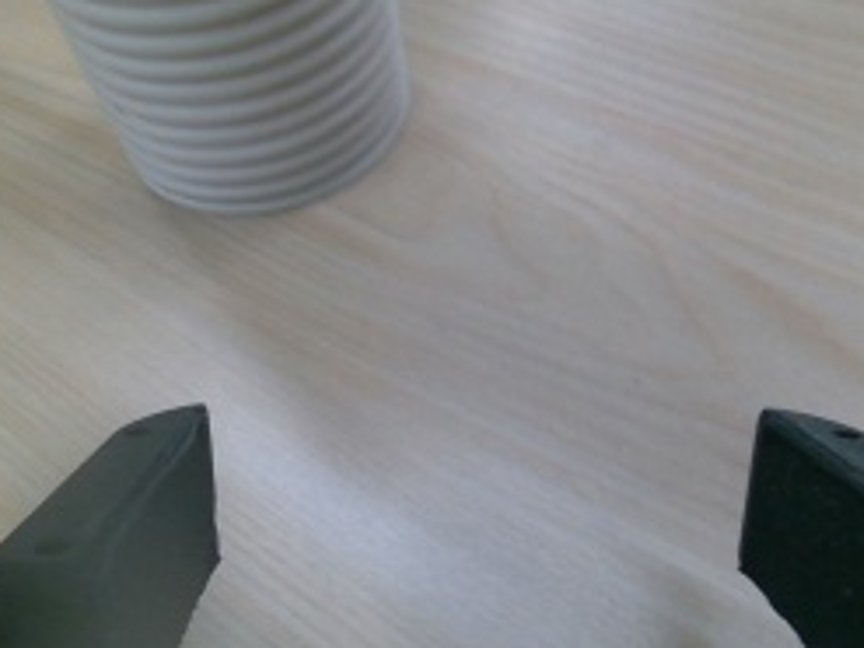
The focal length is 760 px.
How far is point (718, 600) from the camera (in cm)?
12.2
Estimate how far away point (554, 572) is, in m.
0.128
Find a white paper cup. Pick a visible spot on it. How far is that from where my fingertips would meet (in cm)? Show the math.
Where the fingertips would meet: pixel (471, 464), depth ≈ 11.2 cm
White paper cup: pixel (246, 75), depth ≈ 14.6 cm
Forward = object depth - fingertip depth = 14.6 - 11.2 = 3.4 cm
Right of the fingertips ≈ -4.0 cm
Down from the fingertips ≈ -7.2 cm
Total distance = √(forward² + right² + down²) = √(3.4² + (-4.0)² + (-7.2)²) = 8.9 cm
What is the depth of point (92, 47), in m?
0.144
